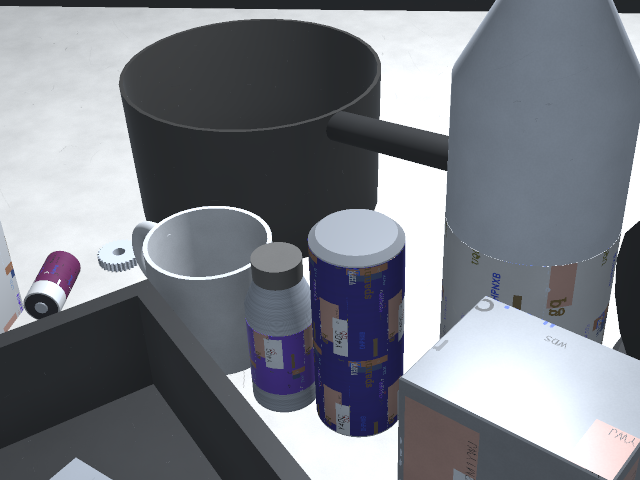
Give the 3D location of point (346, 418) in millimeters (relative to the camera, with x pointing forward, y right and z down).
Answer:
(570, 16, 105)

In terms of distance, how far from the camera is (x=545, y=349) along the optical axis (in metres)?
0.402

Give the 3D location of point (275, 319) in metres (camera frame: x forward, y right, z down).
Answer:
(0.561, -0.026, 0.046)

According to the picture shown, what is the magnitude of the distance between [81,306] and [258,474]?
160 millimetres

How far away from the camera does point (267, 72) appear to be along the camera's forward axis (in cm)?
84.9

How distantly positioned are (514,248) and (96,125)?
569 millimetres

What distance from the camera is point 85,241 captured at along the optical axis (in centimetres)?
76.4

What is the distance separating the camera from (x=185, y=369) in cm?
54.4

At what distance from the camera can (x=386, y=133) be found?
0.638 metres

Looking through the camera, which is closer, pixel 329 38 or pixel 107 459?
pixel 107 459

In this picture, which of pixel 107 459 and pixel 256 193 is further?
pixel 256 193

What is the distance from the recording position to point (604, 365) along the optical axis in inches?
15.48

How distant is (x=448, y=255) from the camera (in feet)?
1.631

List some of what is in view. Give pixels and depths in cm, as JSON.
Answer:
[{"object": "gear", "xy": [117, 256], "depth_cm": 73.3}, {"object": "bottle", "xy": [280, 329], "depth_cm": 56.4}]

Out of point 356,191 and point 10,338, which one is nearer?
point 10,338

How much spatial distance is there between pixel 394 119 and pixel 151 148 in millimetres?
287

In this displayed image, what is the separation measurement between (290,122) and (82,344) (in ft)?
1.175

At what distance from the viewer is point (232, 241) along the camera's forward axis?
665mm
